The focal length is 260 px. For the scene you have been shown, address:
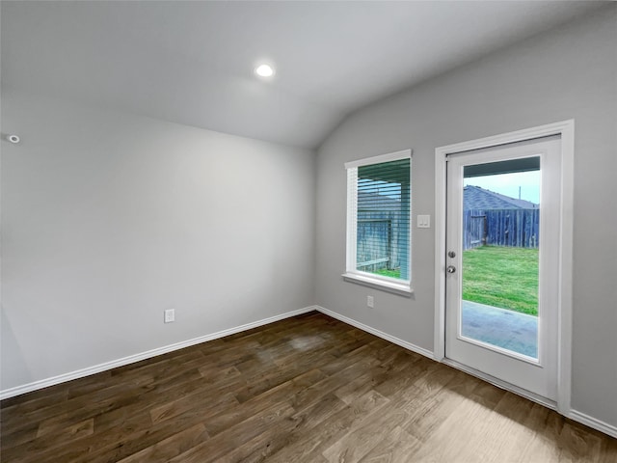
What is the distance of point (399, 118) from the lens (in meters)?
2.81

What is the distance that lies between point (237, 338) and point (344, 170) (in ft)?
8.15

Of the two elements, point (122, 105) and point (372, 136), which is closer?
point (122, 105)

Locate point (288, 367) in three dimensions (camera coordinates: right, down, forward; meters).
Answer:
(-0.19, 1.27, 2.46)

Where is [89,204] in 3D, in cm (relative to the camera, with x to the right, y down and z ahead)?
(-194, -23, 232)

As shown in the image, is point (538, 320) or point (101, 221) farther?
point (101, 221)

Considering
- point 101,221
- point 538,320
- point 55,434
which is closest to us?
point 55,434

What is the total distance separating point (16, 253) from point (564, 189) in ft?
13.4

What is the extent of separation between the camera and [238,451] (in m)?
1.55

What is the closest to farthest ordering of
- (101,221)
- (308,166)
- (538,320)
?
(538,320), (101,221), (308,166)

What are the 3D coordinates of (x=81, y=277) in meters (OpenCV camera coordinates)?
(-1.99, 0.40, 2.30)

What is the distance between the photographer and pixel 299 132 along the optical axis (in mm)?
3418

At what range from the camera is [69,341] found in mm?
2271

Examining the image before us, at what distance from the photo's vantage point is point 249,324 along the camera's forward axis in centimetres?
333

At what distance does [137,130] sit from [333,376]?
2930 mm

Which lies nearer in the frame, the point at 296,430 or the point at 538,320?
the point at 296,430

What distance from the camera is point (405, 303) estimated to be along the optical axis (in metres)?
2.81

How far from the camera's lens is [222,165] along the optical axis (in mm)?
3061

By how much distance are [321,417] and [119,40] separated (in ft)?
10.0

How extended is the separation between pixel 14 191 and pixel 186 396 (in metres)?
2.08

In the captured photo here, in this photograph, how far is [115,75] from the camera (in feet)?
7.09

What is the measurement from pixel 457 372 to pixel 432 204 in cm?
154

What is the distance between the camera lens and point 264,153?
3400 mm
